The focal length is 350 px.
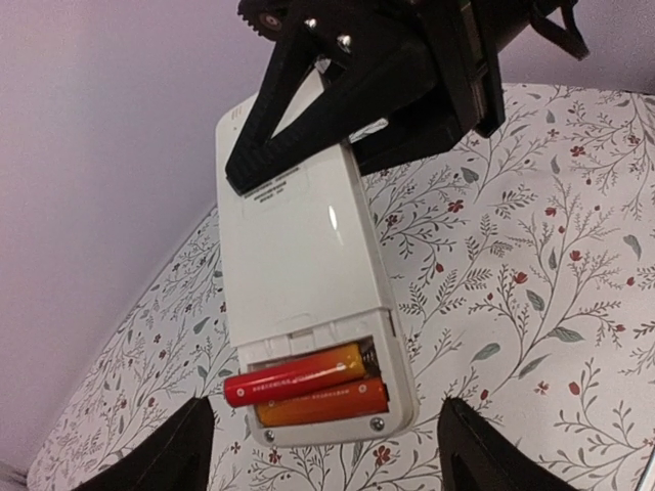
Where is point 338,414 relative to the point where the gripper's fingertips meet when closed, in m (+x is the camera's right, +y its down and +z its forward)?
(0.003, -0.005, -0.005)

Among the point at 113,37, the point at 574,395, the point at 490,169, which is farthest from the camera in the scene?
the point at 113,37

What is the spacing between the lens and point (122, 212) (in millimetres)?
563

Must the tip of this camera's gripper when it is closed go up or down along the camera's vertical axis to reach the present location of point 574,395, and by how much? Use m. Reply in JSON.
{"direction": "down", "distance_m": 0.059}

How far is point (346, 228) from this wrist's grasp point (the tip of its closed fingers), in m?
0.057

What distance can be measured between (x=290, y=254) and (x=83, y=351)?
0.671 meters

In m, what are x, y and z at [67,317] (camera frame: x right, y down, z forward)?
(-0.480, 0.144, 0.519)

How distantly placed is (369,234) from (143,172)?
599mm

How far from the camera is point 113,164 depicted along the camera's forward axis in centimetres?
53.3

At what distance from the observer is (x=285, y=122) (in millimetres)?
124

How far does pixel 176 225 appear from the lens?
2.100 feet

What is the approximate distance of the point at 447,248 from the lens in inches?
13.07

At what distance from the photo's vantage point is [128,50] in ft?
1.628

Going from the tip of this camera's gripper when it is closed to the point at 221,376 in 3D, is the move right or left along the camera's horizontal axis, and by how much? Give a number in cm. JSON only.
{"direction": "left", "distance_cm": 12.0}

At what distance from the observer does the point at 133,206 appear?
0.575 m

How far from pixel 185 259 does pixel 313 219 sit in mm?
537

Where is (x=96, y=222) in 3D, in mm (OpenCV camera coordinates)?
(-407, -32, 534)

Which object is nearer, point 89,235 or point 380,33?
point 380,33

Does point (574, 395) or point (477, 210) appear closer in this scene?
point (574, 395)

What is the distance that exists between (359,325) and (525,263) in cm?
25.1

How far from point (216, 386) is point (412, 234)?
28.0 centimetres

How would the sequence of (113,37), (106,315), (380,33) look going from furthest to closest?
(106,315), (113,37), (380,33)

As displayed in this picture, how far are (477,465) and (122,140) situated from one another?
0.656 m

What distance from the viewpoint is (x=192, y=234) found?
627mm

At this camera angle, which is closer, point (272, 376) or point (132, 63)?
point (272, 376)

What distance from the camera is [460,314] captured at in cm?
28.2

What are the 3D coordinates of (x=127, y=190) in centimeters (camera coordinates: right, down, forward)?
(-35.8, -9.0, 56.2)
